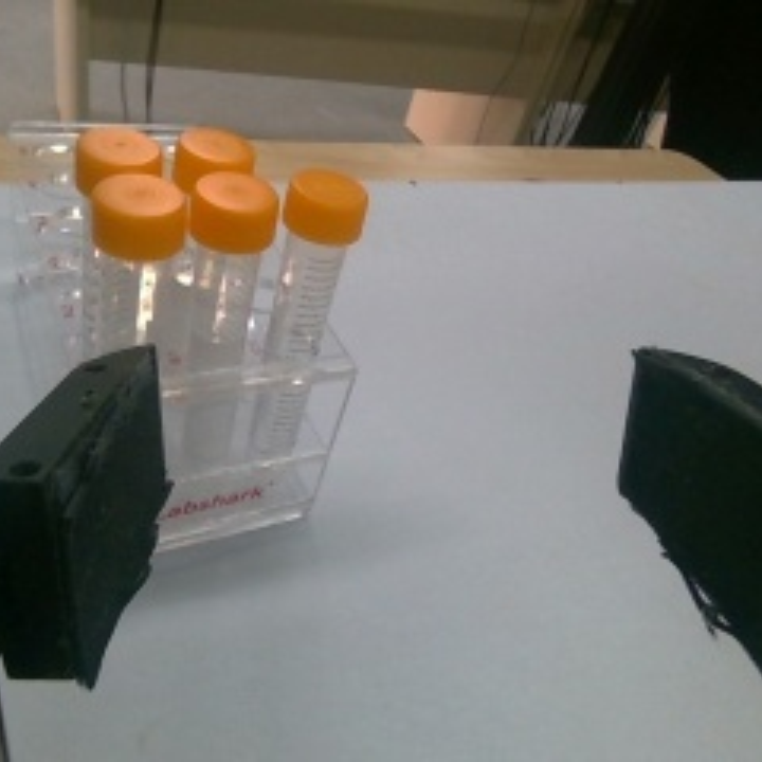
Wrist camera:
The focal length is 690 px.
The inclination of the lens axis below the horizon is 40°.
